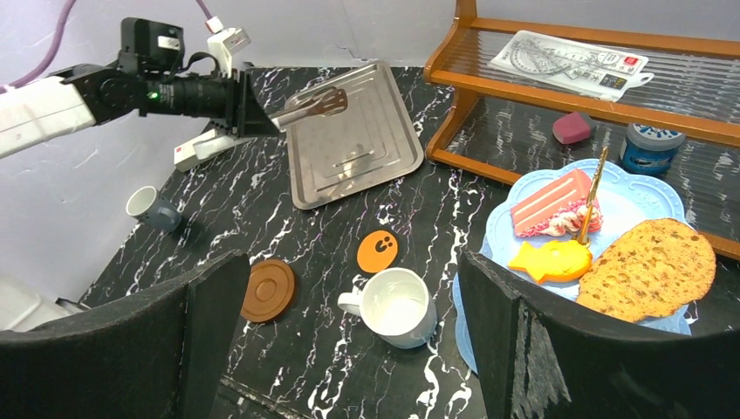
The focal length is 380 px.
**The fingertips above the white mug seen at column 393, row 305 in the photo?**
Yes

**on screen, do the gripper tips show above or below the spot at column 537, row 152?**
Below

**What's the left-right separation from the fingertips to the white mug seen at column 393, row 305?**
Right 4.2 cm

